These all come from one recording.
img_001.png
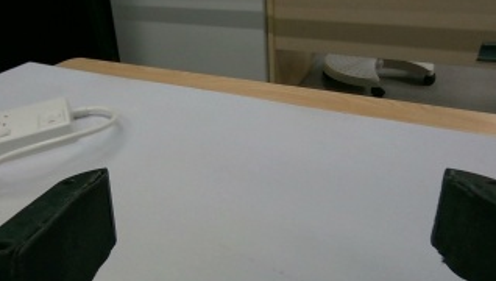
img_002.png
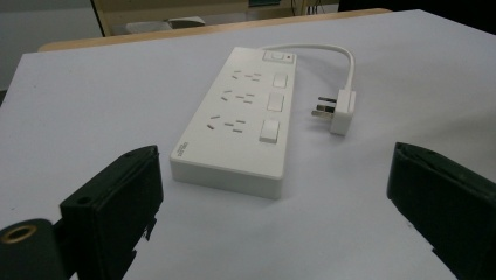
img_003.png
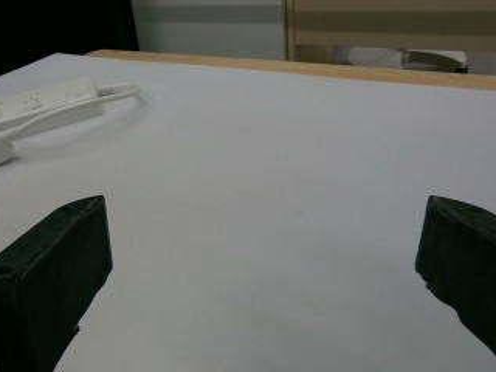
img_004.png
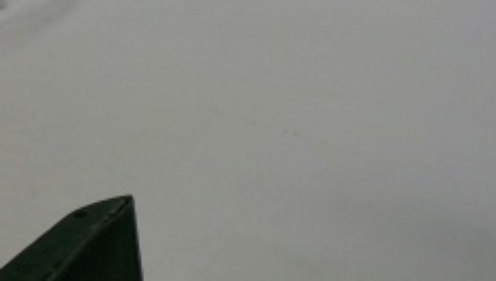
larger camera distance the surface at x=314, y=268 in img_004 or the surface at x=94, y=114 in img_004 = surface at x=94, y=114 in img_004
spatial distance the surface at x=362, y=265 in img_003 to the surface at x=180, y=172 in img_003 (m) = 0.162
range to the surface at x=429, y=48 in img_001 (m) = 1.242
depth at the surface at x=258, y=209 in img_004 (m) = 0.182
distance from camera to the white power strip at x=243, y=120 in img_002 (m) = 0.225
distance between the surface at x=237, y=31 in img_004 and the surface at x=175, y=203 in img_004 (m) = 0.146
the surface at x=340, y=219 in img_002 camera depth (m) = 0.183
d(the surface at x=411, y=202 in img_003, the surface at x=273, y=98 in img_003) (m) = 0.202
